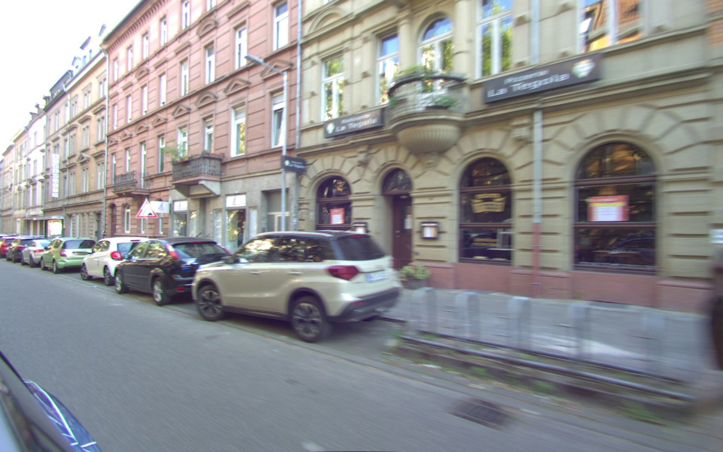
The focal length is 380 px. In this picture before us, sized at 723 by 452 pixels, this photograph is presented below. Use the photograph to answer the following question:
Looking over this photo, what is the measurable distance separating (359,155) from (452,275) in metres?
4.62

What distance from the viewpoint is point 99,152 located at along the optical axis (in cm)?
2930

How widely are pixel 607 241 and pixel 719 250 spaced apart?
5.06 m

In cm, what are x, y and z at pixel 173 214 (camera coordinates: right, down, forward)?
(-987, -57, 2034)

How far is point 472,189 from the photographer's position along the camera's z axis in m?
9.66

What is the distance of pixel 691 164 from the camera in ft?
21.9

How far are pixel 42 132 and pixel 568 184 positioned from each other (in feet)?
180

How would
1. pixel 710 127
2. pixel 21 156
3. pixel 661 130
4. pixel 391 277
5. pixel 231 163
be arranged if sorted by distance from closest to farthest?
pixel 391 277 → pixel 710 127 → pixel 661 130 → pixel 231 163 → pixel 21 156

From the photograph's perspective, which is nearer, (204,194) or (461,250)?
(461,250)

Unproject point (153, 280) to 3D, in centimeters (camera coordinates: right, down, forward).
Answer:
(-459, 123, 851)

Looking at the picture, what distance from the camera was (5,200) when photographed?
62.0 metres

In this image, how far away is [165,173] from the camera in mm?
21245

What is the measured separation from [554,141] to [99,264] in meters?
13.4

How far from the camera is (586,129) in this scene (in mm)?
7682

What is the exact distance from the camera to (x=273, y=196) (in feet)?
49.8

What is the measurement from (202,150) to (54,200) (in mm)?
31554

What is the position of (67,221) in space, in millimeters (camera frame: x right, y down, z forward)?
(-26855, -289, 34964)

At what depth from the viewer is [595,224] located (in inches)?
309

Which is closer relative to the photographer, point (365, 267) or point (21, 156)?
point (365, 267)

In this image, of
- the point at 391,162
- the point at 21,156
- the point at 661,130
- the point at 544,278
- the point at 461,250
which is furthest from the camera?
the point at 21,156

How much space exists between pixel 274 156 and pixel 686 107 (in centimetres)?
1202

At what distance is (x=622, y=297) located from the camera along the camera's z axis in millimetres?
7366

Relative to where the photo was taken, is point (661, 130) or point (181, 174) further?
point (181, 174)
